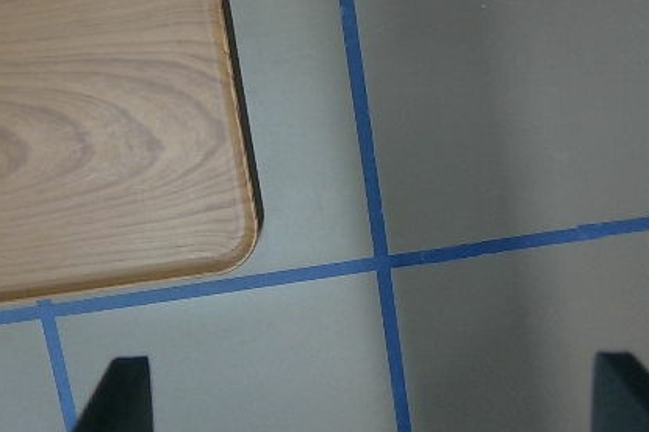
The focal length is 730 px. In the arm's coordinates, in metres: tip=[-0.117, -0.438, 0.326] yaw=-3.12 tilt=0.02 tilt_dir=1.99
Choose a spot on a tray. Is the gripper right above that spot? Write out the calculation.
Tray: pixel (22, 133)
Spot straight below the gripper: (328, 130)
Error right in the picture: about -0.208 m
Error up in the picture: about 0.002 m
Picture right, in the arm's axes = (cos(yaw), sin(yaw)) = (cos(-3.12), sin(-3.12)) = (-1.000, -0.022)
Picture up, in the arm's axes = (-sin(yaw), cos(yaw)) = (0.022, -1.000)
Move = error right * picture right + error up * picture up = -0.208 * (-1.000, -0.022) + 0.002 * (0.022, -1.000) = (0.208, 0.003) m
Target = tip + move = (-0.117, -0.438) + (0.208, 0.003) = (0.091, -0.435) m
Length of the move = sqrt(0.208^2 + 0.003^2) = 0.208 m
Lined up (within 0.02 m)? 0.208 >= 0.02, so no
